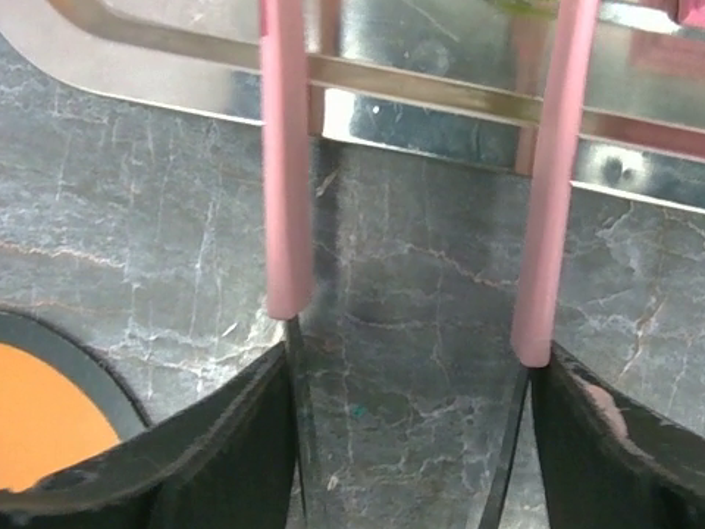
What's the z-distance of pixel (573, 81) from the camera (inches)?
5
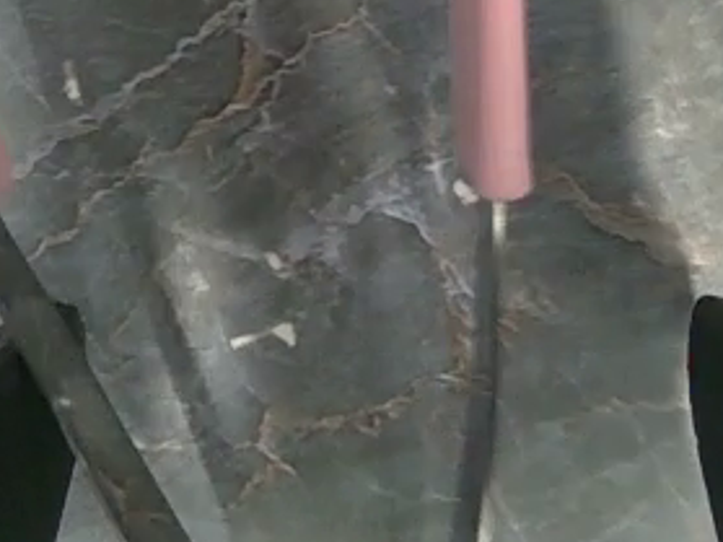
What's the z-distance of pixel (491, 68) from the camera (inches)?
5
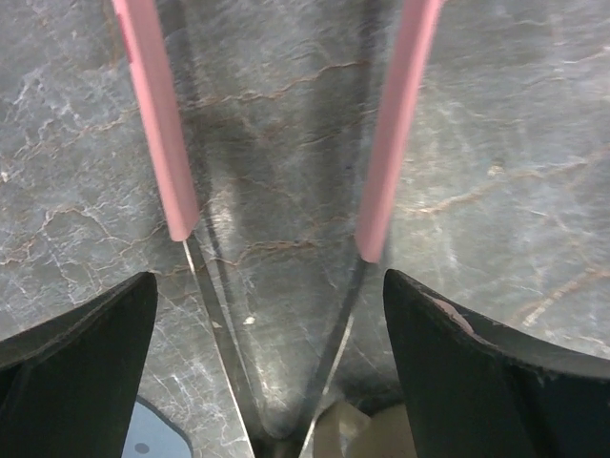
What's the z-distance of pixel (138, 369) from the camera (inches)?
5
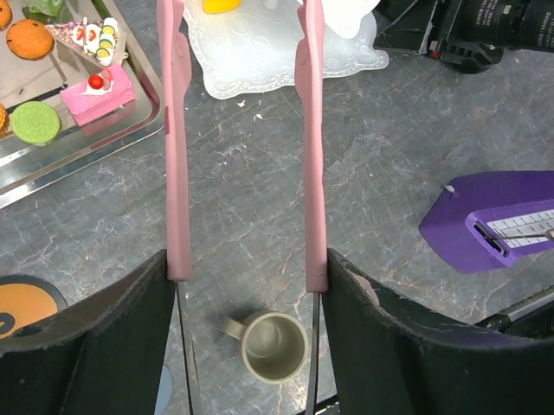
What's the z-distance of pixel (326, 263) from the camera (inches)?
5
